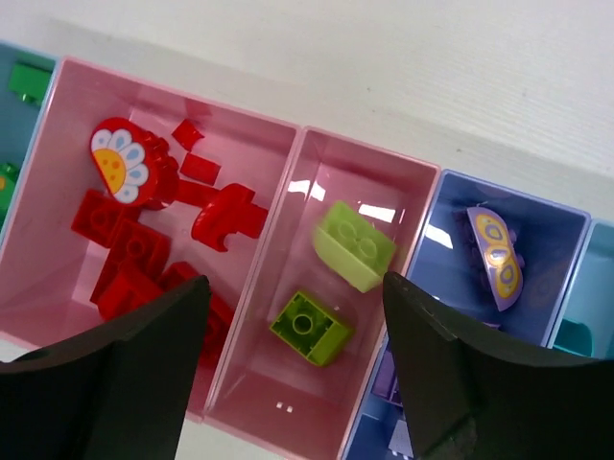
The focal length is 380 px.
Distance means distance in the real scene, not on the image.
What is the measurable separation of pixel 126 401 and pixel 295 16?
27.5 centimetres

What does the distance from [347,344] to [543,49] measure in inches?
9.39

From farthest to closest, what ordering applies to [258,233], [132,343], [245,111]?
1. [258,233]
2. [245,111]
3. [132,343]

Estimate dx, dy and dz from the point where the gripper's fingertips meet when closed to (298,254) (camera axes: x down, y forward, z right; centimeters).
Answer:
(-0.4, 11.6, -0.2)

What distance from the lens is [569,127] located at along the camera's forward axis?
0.249 meters

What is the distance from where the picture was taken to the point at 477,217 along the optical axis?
0.722ft

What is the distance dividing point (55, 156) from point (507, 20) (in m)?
0.309

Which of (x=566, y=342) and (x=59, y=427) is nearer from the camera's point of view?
(x=59, y=427)

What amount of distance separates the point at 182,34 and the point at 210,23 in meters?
0.023

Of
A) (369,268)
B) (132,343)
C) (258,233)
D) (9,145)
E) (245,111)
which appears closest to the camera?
(132,343)

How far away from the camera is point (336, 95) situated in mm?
269

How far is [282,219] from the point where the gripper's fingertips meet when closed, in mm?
70

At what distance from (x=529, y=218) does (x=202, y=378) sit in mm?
214

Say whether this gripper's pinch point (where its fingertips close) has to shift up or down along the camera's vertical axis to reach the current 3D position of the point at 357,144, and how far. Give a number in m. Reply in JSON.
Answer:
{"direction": "up", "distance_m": 0.064}

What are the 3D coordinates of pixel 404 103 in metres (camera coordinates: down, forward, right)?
(-0.090, 0.263, 0.066)

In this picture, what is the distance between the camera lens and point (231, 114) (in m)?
0.211

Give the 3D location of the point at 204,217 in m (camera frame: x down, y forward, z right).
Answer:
(-0.010, 0.240, -0.066)

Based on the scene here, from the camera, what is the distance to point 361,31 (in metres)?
0.268

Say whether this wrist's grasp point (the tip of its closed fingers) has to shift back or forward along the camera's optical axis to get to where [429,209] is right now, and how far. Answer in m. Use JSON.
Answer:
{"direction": "forward", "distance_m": 0.038}

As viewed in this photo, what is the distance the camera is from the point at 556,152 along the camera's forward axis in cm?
25.0

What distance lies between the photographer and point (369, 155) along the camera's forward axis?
0.673ft

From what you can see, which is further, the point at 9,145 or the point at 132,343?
the point at 9,145

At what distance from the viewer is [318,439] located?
208 millimetres

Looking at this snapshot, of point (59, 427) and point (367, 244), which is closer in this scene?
point (59, 427)

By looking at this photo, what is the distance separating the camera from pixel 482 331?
8.7cm

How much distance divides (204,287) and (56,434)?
8.3 centimetres

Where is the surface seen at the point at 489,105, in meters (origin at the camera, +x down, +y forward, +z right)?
(-0.086, 0.256, 0.123)
